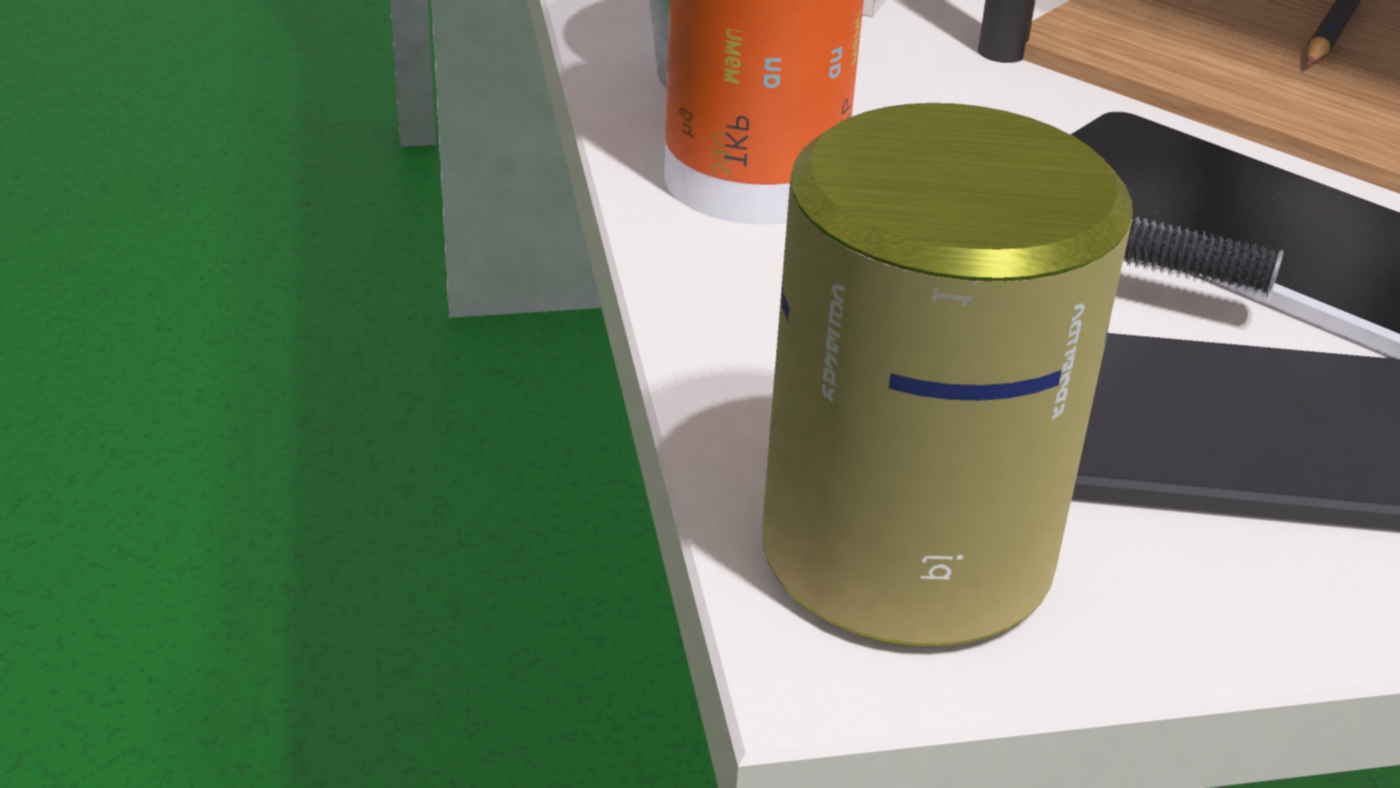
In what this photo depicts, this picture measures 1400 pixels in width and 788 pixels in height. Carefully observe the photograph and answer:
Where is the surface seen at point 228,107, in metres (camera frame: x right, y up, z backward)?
(-0.709, 0.431, -2.565)

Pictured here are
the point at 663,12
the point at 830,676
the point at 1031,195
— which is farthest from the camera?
the point at 663,12

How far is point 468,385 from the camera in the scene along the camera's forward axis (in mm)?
2012

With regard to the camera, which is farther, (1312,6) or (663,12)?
(1312,6)

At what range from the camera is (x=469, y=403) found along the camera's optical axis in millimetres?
1983

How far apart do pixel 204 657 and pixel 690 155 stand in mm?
1219

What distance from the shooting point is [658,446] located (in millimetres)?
468

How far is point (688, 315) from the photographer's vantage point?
0.519m

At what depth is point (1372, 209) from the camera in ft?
1.882

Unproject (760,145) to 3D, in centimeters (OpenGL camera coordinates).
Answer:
(1.9, 8.0, -54.8)

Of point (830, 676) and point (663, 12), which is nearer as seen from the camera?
point (830, 676)

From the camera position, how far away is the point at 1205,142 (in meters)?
0.609

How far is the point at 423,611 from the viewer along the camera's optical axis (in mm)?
1699

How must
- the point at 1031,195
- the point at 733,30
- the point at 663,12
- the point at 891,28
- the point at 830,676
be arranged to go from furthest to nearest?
the point at 891,28, the point at 663,12, the point at 733,30, the point at 830,676, the point at 1031,195

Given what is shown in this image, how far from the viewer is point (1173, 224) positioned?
56.0cm

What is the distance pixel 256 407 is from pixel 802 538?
164.9 cm

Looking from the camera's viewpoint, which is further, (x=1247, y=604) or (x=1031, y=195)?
(x=1247, y=604)

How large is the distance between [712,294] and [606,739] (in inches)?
43.40

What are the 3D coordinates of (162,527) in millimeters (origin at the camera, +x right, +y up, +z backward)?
(-562, -140, -1785)

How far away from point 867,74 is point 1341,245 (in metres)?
0.195

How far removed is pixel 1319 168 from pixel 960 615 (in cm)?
30.2

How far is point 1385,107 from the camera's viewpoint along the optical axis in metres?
0.640

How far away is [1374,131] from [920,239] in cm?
35.1
